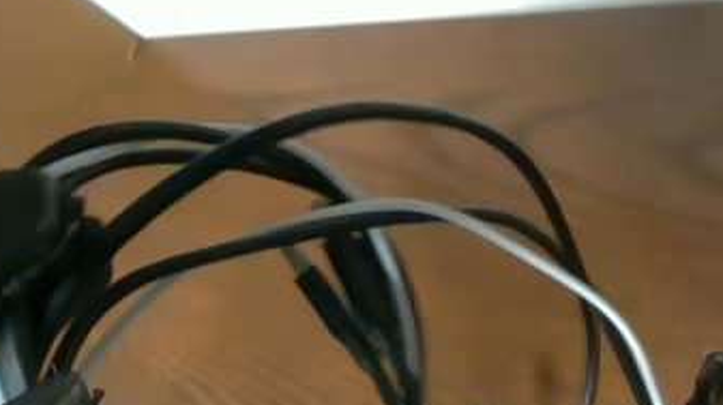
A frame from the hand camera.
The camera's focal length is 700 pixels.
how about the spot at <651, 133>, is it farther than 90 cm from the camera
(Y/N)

N

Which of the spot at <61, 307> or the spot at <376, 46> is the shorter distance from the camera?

spot at <61, 307>

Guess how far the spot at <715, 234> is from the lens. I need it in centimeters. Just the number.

35.8

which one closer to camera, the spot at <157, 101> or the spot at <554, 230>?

spot at <554, 230>

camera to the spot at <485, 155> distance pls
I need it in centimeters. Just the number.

47.3

